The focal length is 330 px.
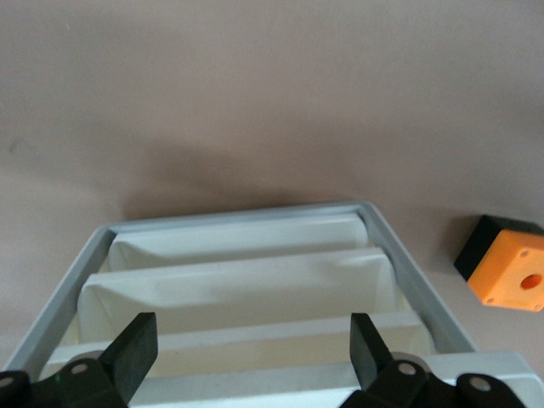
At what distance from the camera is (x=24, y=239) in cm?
35.5

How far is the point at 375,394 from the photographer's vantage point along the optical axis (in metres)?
0.088

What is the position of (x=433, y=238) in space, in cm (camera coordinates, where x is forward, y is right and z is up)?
(37.9, 18.4, -3.6)

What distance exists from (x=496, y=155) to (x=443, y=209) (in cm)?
7.3

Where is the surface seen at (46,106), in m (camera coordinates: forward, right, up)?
(0.288, -0.201, 0.089)

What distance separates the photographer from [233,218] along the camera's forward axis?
336 millimetres

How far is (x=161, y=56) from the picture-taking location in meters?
0.272

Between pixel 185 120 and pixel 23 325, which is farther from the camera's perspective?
pixel 23 325

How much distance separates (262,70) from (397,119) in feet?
0.436

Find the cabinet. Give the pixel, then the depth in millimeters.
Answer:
[399,255], 270 millimeters

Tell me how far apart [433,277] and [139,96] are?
0.386 meters

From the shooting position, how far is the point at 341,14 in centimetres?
26.2

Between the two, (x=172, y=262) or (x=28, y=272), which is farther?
(x=28, y=272)

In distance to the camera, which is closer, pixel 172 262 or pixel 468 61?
pixel 468 61

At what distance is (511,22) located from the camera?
27.1 cm

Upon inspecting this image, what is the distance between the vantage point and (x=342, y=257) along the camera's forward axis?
0.276 metres

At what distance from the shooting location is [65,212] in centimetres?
34.1

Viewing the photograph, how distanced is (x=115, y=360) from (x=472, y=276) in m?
0.380
